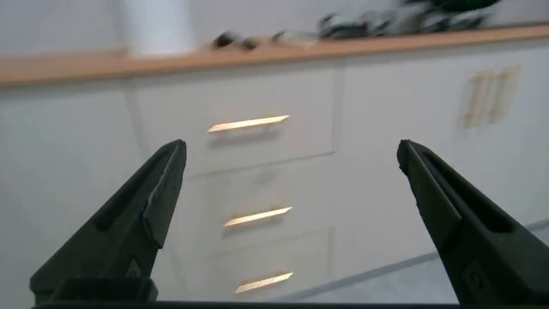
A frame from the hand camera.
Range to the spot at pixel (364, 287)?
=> 34.9 in
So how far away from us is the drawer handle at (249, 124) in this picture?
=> 22.1 in
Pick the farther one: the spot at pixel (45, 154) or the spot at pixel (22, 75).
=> the spot at pixel (45, 154)
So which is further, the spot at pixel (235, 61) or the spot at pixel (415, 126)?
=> the spot at pixel (415, 126)
